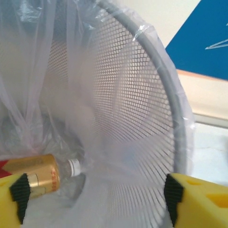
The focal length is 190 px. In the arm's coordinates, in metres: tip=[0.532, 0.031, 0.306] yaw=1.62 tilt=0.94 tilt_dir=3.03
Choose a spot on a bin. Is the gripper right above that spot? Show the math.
Bin: at (164, 71)
Going straight down, the gripper lands at: (64, 202)
Error right in the image ≈ 0.055 m
Error up in the image ≈ 0.082 m
Image right, in the arm's axes = (cos(yaw), sin(yaw)) = (cos(1.62), sin(1.62)) = (-0.049, 0.999)
Image up, in the arm's axes = (-sin(yaw), cos(yaw)) = (-0.999, -0.049)
Move = error right × image right + error up × image up = 0.055 × (-0.049, 0.999) + 0.082 × (-0.999, -0.049) = (-0.085, 0.051) m
New position = tip + move = (0.532, 0.031) + (-0.085, 0.051) = (0.447, 0.082) m
Length of the move = √((-0.085)² + 0.051²) = 0.099 m
Lined up (within 0.02 m)? 0.099 ≥ 0.02, so no
